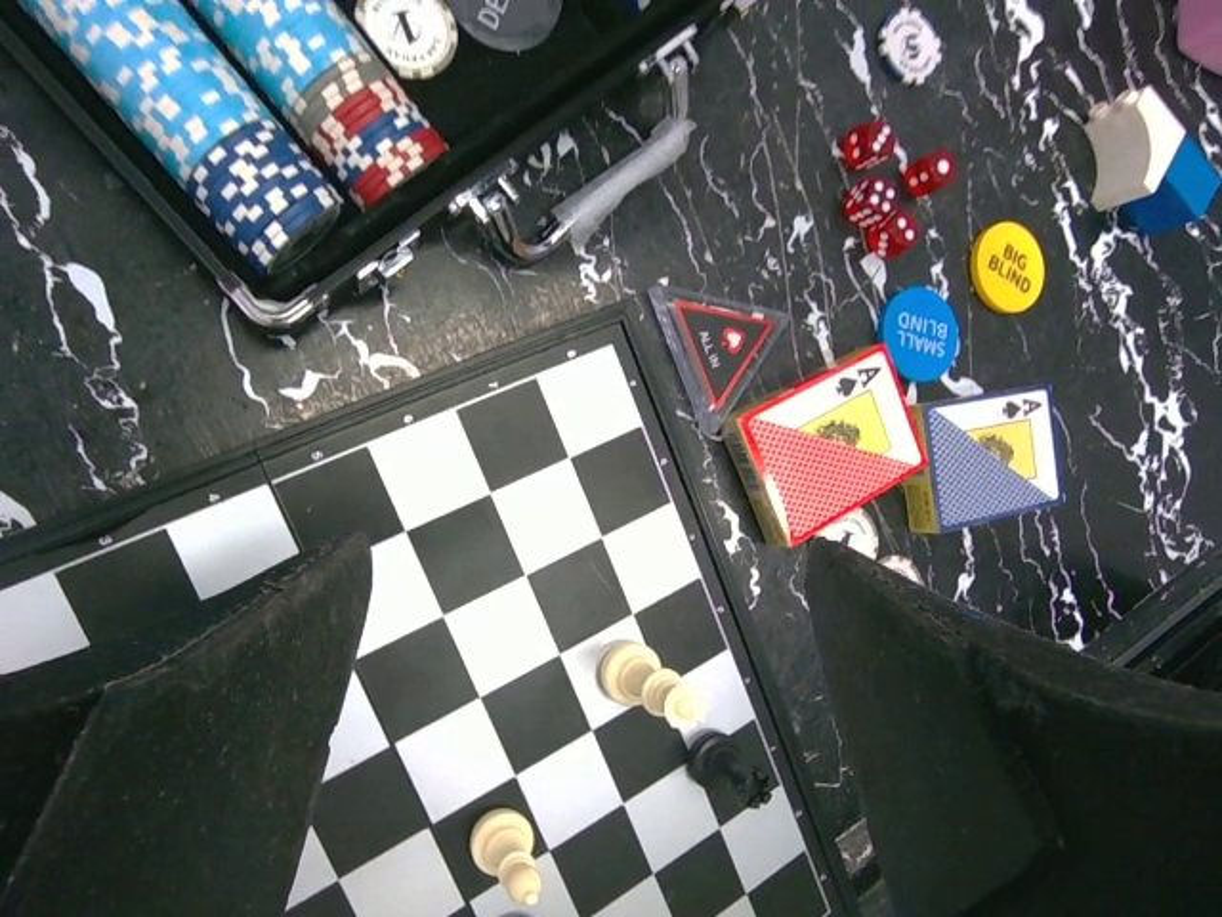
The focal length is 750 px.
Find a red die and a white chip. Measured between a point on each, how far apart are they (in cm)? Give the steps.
Red die: pixel (867, 144), depth ~ 36.7 cm
White chip: pixel (909, 46), depth ~ 39.3 cm
Offset across the image ~ 7.1 cm
Depth offset = 39.3 - 36.7 = 2.6 cm
Distance = sqrt(offset across the image**2 + depth offset**2) = sqrt(7.1**2 + 2.6**2) = 7.6 cm
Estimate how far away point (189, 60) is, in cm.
23.5
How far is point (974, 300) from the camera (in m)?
0.410
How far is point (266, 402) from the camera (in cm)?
28.4
